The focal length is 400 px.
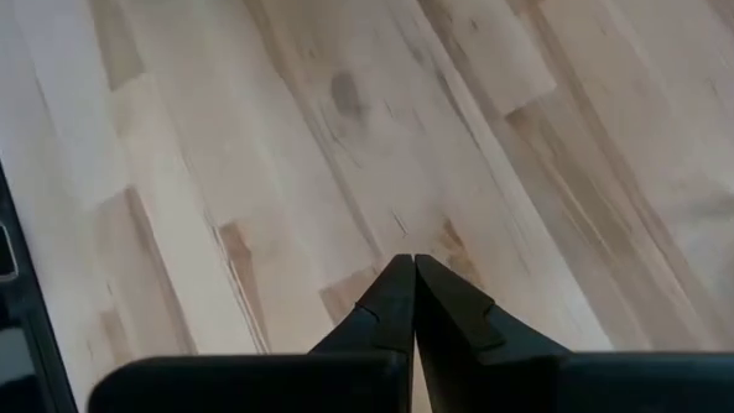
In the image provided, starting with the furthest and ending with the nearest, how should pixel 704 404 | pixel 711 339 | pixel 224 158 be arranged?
pixel 224 158 → pixel 711 339 → pixel 704 404

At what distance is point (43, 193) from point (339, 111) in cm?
22.4

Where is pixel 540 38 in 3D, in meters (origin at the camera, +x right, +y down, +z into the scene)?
(0.100, -0.097, 0.228)

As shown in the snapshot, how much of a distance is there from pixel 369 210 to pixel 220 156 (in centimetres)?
10.6

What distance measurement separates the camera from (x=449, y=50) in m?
0.238

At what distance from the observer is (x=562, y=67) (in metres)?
0.224

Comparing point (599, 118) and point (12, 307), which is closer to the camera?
point (599, 118)

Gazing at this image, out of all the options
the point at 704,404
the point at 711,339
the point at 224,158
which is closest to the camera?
the point at 704,404

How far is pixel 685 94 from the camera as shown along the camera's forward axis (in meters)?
0.209

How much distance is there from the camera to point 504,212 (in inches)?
8.80

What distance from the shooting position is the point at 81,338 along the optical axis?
10.78 inches

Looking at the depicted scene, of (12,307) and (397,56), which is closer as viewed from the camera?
(397,56)

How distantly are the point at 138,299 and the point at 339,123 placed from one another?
0.578 feet

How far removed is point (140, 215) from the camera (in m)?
0.273

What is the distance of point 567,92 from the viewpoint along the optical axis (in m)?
0.222

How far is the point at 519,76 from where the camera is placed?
22.8 centimetres

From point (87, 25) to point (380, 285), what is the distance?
0.333 meters

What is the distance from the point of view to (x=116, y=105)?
285 mm

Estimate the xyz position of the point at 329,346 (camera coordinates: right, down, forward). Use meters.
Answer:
(-0.006, 0.021, 0.061)

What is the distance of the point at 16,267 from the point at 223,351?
0.505ft

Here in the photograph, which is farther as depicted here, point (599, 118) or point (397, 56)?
point (397, 56)

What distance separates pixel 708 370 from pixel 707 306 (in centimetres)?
22.0

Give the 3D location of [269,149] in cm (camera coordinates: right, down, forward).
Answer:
(-6.2, -3.7, 25.7)
